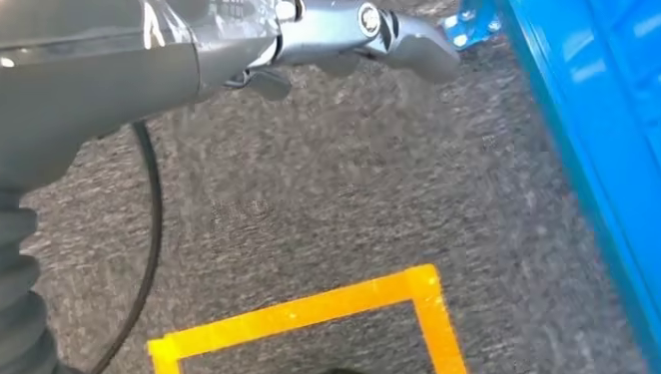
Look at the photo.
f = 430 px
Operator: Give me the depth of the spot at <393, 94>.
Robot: 68.3 cm.
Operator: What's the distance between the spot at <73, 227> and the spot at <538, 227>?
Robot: 73.7 cm.
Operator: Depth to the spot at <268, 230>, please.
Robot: 67.4 cm.
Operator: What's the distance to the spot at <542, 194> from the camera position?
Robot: 65.2 cm.
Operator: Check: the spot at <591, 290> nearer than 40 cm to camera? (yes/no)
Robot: No.
